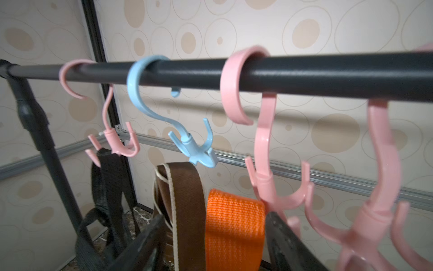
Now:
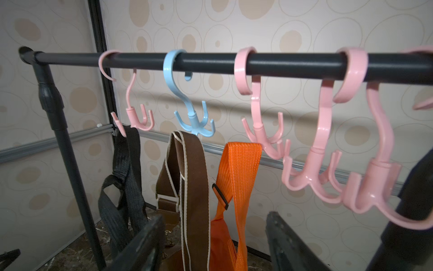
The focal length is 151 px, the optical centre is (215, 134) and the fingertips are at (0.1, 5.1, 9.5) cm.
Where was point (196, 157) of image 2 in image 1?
[191, 197]
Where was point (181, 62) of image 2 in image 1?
[157, 73]
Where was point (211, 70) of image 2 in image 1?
[194, 84]
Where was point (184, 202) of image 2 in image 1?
[176, 254]
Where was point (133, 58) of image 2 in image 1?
[102, 69]
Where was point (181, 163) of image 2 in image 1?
[168, 207]
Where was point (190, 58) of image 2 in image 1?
[167, 67]
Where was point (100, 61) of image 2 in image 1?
[62, 75]
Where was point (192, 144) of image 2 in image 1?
[185, 180]
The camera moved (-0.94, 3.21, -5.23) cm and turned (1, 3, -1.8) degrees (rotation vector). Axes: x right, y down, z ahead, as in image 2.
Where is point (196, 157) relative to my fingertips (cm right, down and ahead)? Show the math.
Same point in image 1: (191, 197)
Lens distortion: small
Corrected for the turn = (191, 197) rotated by (-1, -3, 1.8) degrees = (181, 200)
Parallax in y = 200 - 157 = 43 px
Pixels from centre = 200 - 134 = 66 px
Depth = (focal length · move down - pixels from centre · move ahead) / parallax = (151 · 3.21 - 66 · (-5.23)) / 43 = (484.71 - (-345.18)) / 43 = 829.89 / 43 = 19.3 cm
Right of the camera ≈ -2.4 cm
Down from the camera ≈ 2.7 cm
Offset = (right, down, depth) - fingertips = (-2.4, 2.7, 19.3) - (0.1, 5.1, 9.5) = (-2.5, -2.4, 9.8) cm
Is that point where the fingertips would close? no
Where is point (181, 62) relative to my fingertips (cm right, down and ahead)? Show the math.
Same point in image 1: (157, 73)
Lens distortion: small
Corrected for the turn = (157, 73) rotated by (-1, -3, 1.8) degrees = (150, 73)
Parallax in x = 150 - 181 = -31 px
Pixels from centre = 150 - 215 = -65 px
Depth = (focal length · move right - pixels from centre · move ahead) / parallax = (151 · (-0.94) - (-65) · (-5.23)) / (-31) = (-141.94 - 339.95) / (-31) = -481.89 / (-31) = 15.5 cm
Right of the camera ≈ -3.5 cm
Down from the camera ≈ -6.9 cm
Offset = (right, down, depth) - fingertips = (-3.5, -6.9, 15.5) - (0.1, 5.1, 9.5) = (-3.6, -12.0, 6.0) cm
Is that point where the fingertips would close? no
